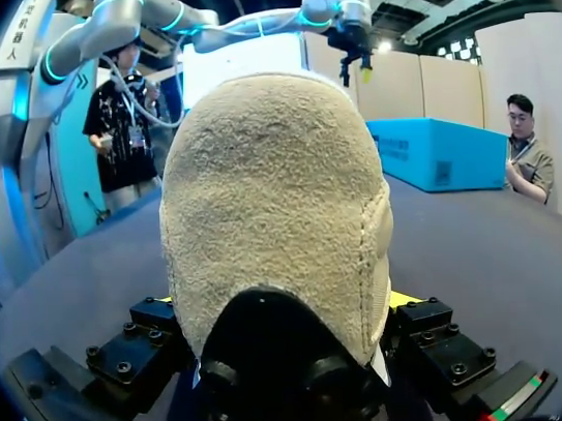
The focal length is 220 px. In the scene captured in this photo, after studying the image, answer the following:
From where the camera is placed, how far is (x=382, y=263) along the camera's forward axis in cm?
5.5

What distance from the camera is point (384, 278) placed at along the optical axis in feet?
0.187

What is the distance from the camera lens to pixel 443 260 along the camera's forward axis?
0.515 feet

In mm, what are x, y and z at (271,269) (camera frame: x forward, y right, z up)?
(48, -2, -13)

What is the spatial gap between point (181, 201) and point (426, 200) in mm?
373

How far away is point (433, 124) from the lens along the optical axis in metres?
0.299

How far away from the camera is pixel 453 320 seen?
9.5cm

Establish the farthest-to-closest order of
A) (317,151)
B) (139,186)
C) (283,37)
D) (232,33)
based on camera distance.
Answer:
(283,37) → (139,186) → (232,33) → (317,151)

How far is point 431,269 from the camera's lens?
5.87 inches

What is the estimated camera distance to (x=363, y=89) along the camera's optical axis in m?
1.957

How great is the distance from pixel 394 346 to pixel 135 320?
10.6 centimetres

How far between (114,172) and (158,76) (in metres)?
1.845

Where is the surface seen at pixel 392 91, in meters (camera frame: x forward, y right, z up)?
(1.904, 1.210, 1.314)

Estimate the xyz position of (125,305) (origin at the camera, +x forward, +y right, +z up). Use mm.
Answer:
(133, -129, -78)

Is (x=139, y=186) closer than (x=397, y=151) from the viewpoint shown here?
No

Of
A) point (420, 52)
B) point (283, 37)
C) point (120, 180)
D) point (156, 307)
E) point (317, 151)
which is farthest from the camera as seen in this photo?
point (420, 52)

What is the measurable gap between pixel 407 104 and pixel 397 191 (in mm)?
2273

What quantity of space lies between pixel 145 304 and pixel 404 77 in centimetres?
272.5

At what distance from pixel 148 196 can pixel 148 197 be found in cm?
1.9

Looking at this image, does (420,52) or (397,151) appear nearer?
(397,151)

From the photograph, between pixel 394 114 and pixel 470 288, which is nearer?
pixel 470 288

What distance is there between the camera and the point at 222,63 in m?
1.510

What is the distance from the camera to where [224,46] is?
0.566 metres
